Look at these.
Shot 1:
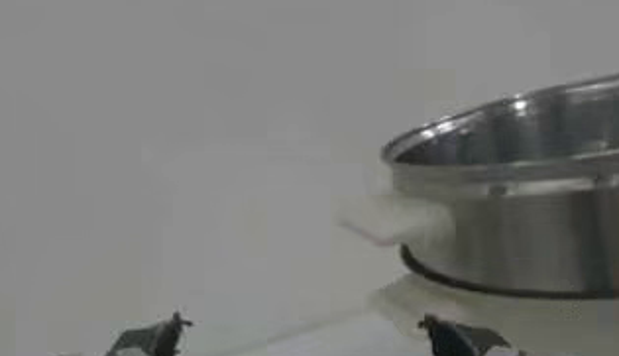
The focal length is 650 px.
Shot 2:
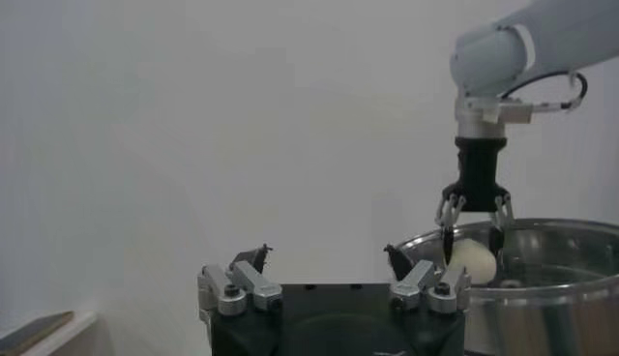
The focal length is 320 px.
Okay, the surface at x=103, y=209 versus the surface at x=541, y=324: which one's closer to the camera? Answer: The surface at x=541, y=324.
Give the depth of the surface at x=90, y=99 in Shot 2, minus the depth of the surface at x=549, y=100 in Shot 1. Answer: 85 millimetres.
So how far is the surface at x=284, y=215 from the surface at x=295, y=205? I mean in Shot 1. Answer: 17 millimetres.
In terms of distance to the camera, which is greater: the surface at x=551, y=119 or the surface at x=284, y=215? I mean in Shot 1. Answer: The surface at x=284, y=215.
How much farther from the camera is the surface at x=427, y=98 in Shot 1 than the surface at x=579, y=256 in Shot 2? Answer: 253 millimetres.
